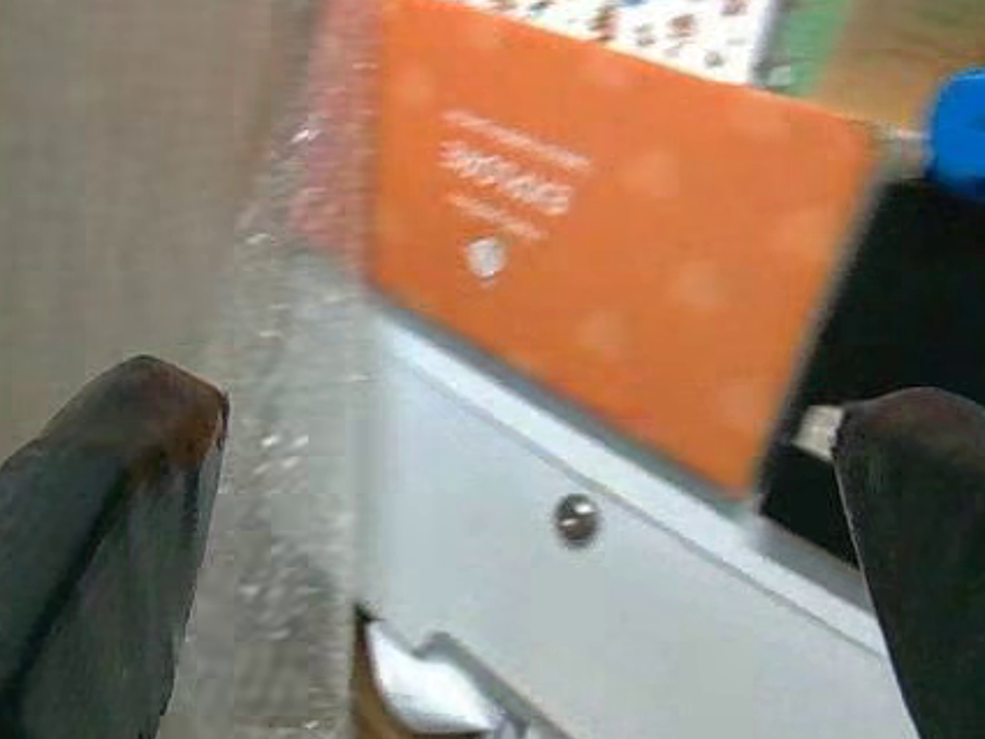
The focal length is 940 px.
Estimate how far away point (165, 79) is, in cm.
38.5
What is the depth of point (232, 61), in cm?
40.6
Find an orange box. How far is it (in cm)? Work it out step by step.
Position in the image: (629, 225)
Opposite edges: (515, 367), (639, 62)
Size in pixels = √((639 - 515)² + (367 - 62)²) = 329 px
True size ≈ 13.1 cm
Depth = focal length · true size / size in pixels = 940 · 13.1 / 329 = 37.4 cm
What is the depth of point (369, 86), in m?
0.42
